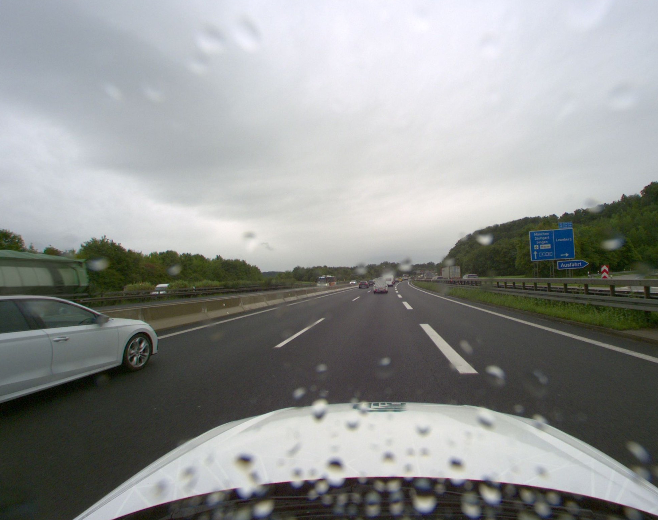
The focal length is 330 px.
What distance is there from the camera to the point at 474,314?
42.7ft

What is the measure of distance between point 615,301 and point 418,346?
6.69m

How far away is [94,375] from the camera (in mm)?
5426

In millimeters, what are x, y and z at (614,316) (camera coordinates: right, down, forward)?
(8085, 1555, 8084)

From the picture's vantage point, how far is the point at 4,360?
4.29m

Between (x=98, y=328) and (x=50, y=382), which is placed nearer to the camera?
(x=50, y=382)

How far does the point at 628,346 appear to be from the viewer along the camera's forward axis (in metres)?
6.07

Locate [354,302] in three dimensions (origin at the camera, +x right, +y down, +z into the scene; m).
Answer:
(2.00, 3.04, 23.40)

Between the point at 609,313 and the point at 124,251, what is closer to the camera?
the point at 609,313

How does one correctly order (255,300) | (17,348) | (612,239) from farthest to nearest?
1. (612,239)
2. (255,300)
3. (17,348)

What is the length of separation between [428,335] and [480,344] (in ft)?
5.38

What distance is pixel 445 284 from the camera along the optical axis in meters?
37.1

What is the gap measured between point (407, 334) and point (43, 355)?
728 cm

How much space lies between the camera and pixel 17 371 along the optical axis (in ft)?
14.5

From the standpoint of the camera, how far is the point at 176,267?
8428cm

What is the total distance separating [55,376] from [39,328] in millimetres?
677

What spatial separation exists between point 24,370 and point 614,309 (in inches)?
512

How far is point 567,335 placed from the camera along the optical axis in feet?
25.2

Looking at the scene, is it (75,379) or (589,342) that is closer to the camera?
(75,379)

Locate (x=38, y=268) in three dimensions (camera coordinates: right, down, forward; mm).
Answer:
(-13171, 474, 17163)

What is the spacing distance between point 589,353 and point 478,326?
399cm

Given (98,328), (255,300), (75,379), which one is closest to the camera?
(75,379)

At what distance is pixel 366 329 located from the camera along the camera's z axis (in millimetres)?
10287
